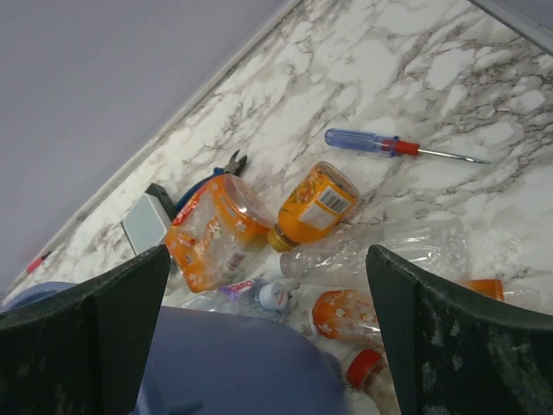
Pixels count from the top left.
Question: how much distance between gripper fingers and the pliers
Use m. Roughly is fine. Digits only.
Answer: 0.38

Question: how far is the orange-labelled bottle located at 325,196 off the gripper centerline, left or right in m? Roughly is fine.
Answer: 0.06 right

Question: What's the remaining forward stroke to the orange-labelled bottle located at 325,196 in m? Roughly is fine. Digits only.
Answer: 0.17

